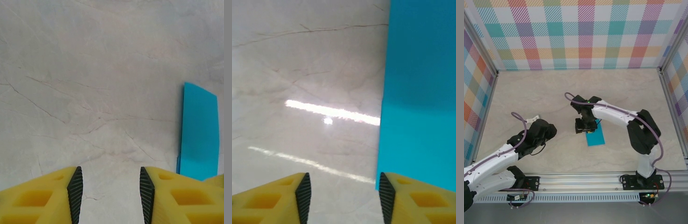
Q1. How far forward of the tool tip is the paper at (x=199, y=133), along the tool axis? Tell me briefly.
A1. Estimated 18.4 cm.

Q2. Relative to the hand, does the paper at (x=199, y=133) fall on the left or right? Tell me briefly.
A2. The answer is right.

